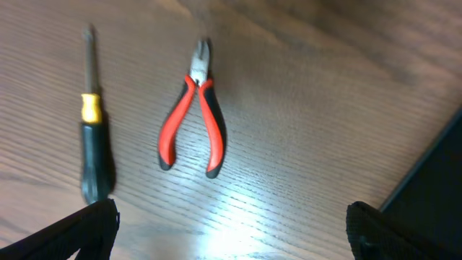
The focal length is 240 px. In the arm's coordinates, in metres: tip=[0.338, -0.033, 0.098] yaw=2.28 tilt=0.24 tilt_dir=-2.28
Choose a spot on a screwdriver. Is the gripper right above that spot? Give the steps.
Screwdriver: at (95, 186)
Going straight down, the gripper lands at: (236, 143)
Gap right in the image: about -0.119 m
Gap up in the image: about -0.036 m
Image right, in the arm's axes = (cos(yaw), sin(yaw)) = (cos(2.28), sin(2.28)) = (-0.651, 0.759)
Image up, in the arm's axes = (-sin(yaw), cos(yaw)) = (-0.759, -0.651)
Move = gap right * image right + gap up * image up = -0.119 * (-0.651, 0.759) + (-0.036) * (-0.759, -0.651) = (0.105, -0.067) m
New position = tip + move = (0.338, -0.033) + (0.105, -0.067) = (0.443, -0.100) m
Distance to move = sqrt(0.105^2 + (-0.067)^2) = 0.125 m
Lined up (within 0.02 m)? 0.125 >= 0.02, so no
